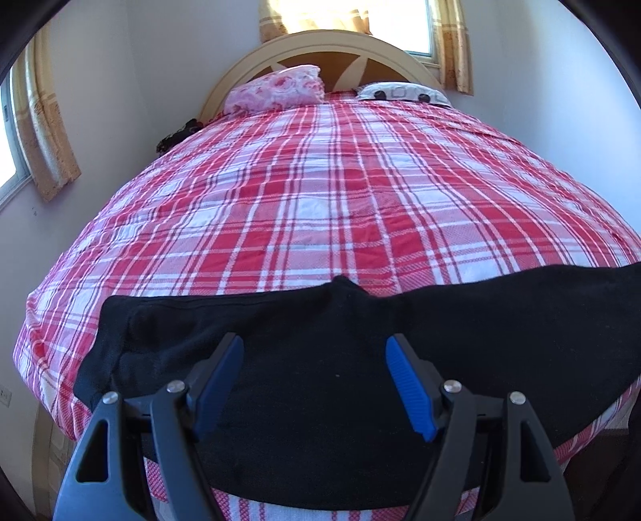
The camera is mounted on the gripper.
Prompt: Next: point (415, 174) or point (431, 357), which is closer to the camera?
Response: Point (431, 357)

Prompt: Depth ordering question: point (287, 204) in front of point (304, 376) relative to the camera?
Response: No

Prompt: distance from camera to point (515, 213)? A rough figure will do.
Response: About 9 inches

